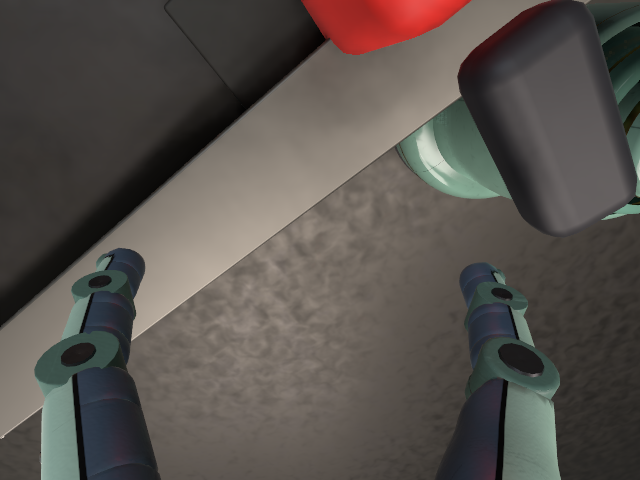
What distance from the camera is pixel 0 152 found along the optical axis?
0.193m

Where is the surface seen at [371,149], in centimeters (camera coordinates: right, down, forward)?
(2.7, -4.7, 16.8)

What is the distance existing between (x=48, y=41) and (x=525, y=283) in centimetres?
140.8

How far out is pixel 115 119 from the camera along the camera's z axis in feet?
0.622

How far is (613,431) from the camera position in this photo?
1.700 m

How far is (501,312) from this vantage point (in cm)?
7.1

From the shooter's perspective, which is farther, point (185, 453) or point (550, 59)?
point (185, 453)

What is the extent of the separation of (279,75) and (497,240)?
1138 millimetres

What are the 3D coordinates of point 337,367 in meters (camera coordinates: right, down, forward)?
(0.073, 0.531, 1.346)

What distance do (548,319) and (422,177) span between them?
92.7 centimetres

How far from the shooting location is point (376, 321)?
1245mm

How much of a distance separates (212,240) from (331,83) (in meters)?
0.105

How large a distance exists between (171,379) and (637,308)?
75.18 inches

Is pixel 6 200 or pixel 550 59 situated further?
pixel 6 200

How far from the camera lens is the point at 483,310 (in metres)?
0.074

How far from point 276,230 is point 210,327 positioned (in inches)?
44.83

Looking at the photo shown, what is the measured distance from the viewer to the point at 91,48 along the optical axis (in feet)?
0.568

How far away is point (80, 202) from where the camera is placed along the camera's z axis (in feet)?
0.691

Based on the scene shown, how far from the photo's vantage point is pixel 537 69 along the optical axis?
0.234 ft

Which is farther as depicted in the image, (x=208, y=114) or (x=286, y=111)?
(x=208, y=114)

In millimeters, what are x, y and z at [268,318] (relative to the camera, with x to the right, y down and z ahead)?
(-192, 292, 1203)

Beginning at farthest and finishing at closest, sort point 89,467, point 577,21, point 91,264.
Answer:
point 91,264, point 577,21, point 89,467

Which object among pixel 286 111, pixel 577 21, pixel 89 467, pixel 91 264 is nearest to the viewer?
pixel 89 467
